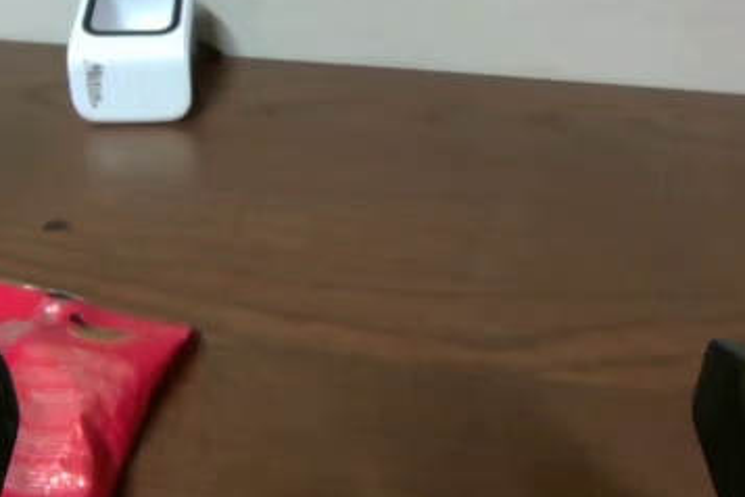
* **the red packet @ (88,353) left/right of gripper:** Left.
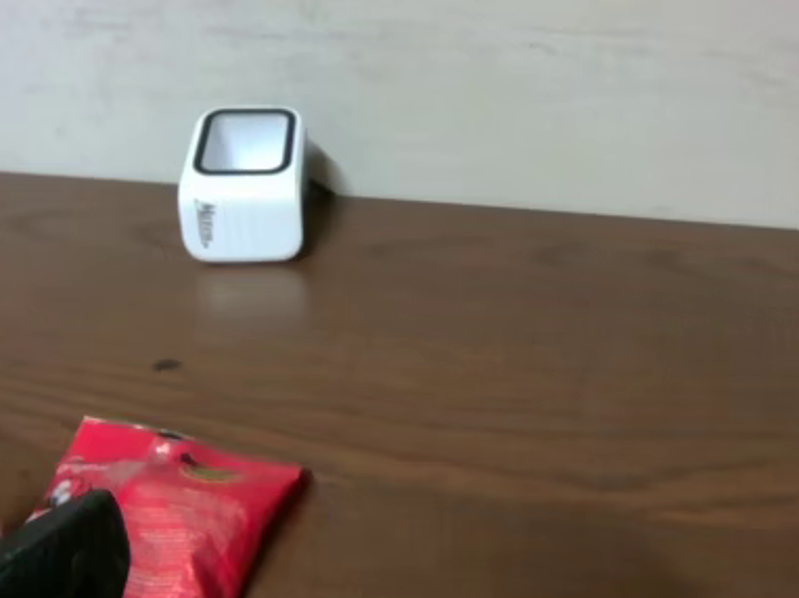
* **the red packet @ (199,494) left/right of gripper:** Left.
